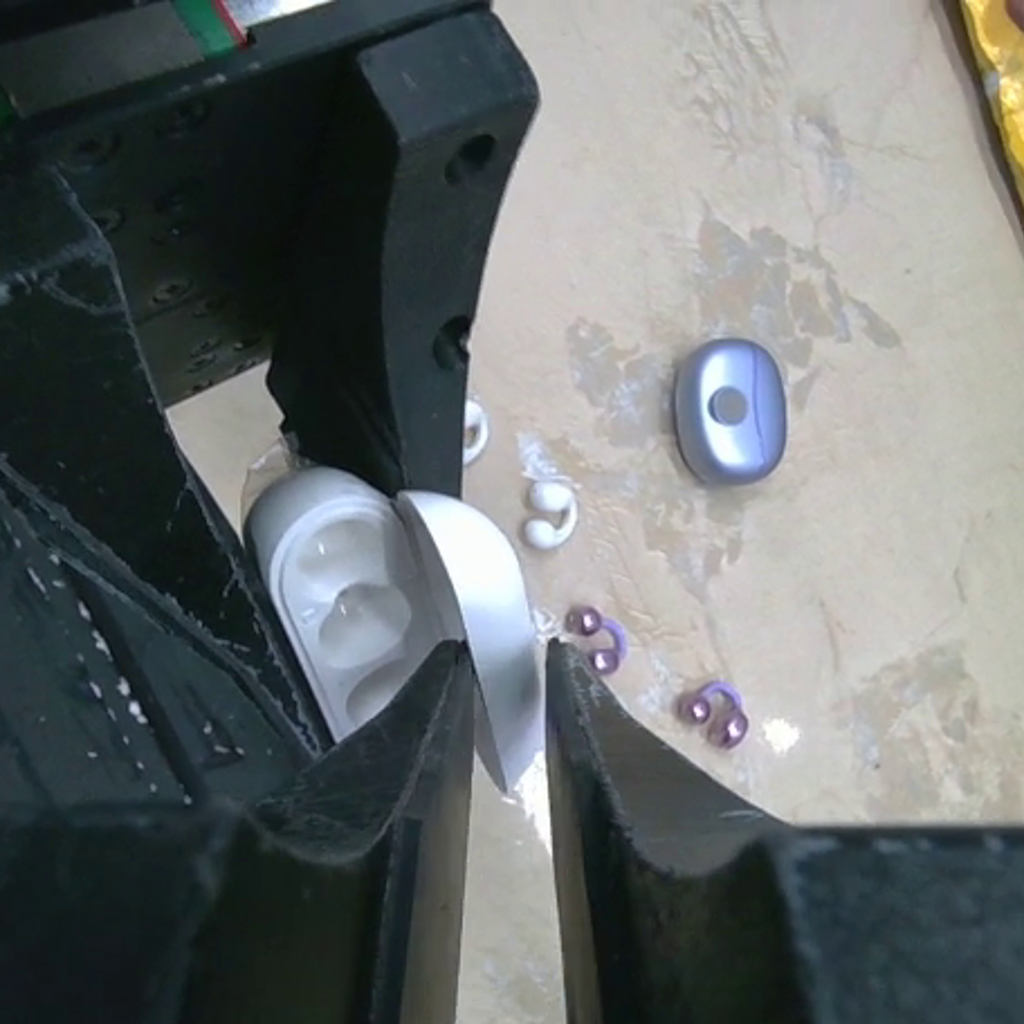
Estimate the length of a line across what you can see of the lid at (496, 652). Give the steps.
Real size: about 4.9 cm
Opposite edges: (445, 497), (532, 759)
Apparent size = sqrt((532 - 445)^2 + (759 - 497)^2) = 276 px
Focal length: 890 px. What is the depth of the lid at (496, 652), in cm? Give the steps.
Depth = focal length * real size / apparent size = 890 * 4.9 / 276 = 15.8 cm
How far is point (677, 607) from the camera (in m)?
0.386
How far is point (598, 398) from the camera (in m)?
0.380
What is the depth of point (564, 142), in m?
0.381
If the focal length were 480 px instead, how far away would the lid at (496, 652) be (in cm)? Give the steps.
Depth = focal length * real size / apparent size = 480 * 4.9 / 276 = 8.5 cm
